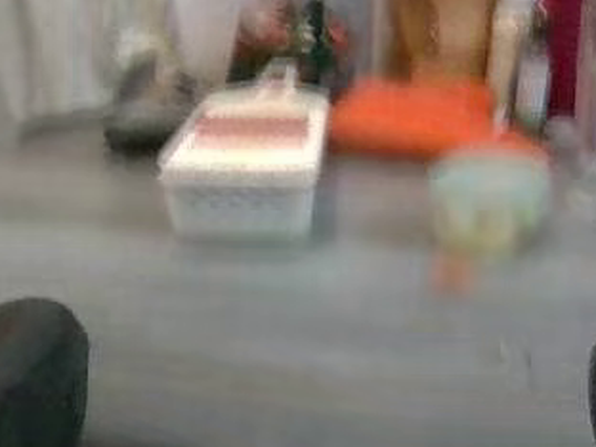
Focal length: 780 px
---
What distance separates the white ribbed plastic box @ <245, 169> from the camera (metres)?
0.473 m
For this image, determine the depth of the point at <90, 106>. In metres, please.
1.031 m
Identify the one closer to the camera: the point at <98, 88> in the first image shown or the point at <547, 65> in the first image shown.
the point at <547, 65> in the first image shown
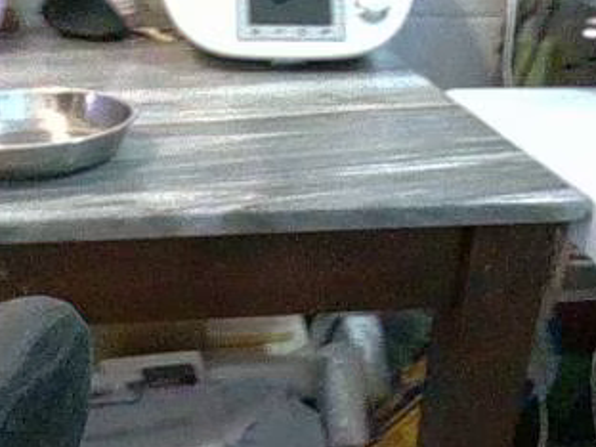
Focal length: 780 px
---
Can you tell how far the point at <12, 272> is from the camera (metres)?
0.505 m
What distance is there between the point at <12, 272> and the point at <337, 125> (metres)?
0.299 m
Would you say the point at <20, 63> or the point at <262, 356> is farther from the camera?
the point at <262, 356>
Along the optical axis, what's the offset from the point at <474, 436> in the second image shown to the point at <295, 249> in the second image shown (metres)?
-0.109 m
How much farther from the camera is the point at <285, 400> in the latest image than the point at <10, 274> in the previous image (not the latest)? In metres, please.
0.566 m
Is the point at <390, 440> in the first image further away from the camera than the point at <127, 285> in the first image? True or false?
false
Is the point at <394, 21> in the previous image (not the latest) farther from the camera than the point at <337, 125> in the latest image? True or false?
true
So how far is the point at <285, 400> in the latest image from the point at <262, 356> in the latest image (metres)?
0.089 m
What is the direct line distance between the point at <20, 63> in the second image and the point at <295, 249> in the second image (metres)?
0.503 m
